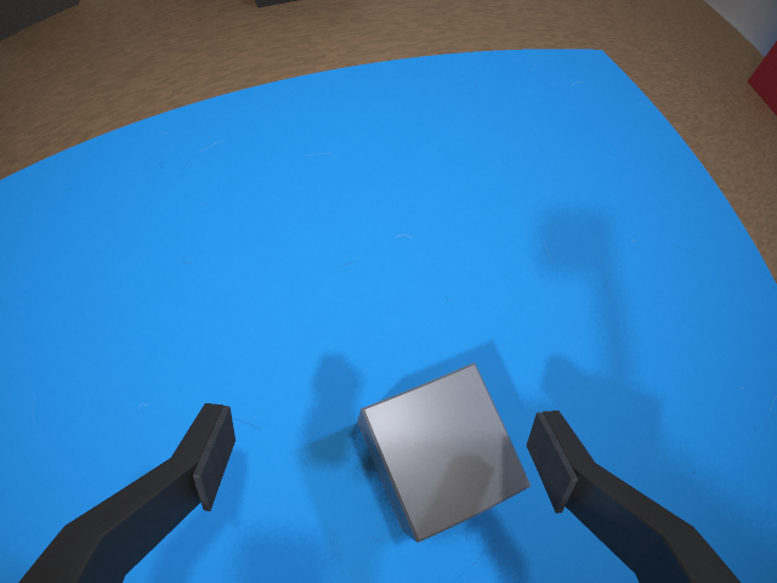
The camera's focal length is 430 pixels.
Alignment to the spot at pixel x=707, y=469, two components please: lateral and vertical.

Right 20 centimetres / down 8 centimetres

Going 9 centimetres along the direction the fingers point: short of the spot at pixel x=234, y=120 still?

Yes

What's the left/right, up/down, in/out move that gets the jaws onto the block?

Right 2 centimetres / down 2 centimetres / forward 1 centimetre

Move the jaws to point at the spot at pixel x=234, y=120: how far each way?

Left 10 centimetres / up 10 centimetres

I need the approach-axis distance from the fingertips to the spot at pixel x=707, y=469.

3 centimetres

